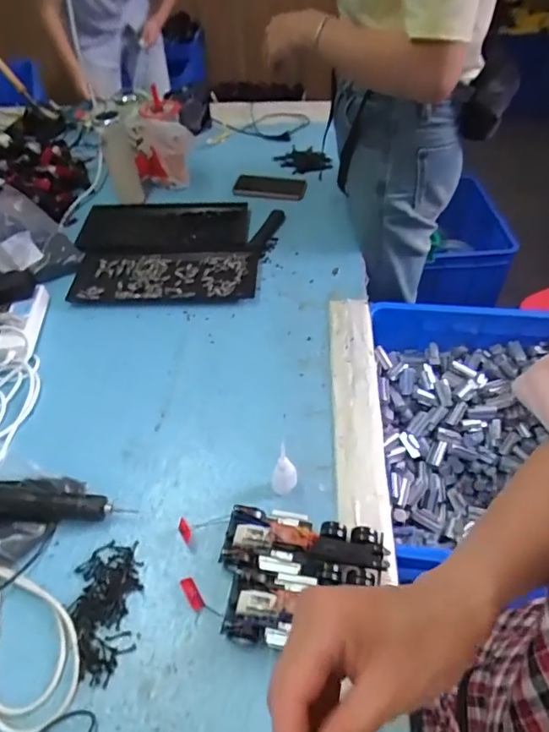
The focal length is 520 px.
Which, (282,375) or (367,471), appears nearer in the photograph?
(367,471)

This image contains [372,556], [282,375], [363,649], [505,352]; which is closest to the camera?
[363,649]

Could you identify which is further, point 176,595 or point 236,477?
point 236,477

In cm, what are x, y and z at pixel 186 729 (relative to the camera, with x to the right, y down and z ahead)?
(-9.0, 36.9, 52.7)

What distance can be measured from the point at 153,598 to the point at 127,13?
1899mm

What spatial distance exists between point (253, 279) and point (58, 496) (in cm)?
51.7

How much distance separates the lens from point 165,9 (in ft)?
5.45

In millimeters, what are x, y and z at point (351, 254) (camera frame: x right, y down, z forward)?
(152, -219, 1021)

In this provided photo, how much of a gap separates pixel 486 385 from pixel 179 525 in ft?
1.96

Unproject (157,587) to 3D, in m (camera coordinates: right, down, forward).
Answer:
(-0.139, 0.263, 0.617)

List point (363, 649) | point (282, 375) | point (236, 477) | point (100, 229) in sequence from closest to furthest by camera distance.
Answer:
point (363, 649)
point (236, 477)
point (282, 375)
point (100, 229)

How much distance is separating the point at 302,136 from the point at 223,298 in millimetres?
680

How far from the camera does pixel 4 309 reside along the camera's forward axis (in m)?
0.90

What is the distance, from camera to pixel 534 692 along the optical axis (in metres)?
0.30

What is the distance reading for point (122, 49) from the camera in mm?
1836

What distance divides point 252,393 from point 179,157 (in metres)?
0.63

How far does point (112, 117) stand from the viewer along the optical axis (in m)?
1.04

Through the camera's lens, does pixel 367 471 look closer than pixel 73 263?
Yes

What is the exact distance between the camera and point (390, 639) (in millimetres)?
236

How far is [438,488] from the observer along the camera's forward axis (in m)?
0.90

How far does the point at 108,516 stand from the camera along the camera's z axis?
2.189 feet

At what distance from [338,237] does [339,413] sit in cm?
41.9

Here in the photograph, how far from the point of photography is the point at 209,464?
720mm
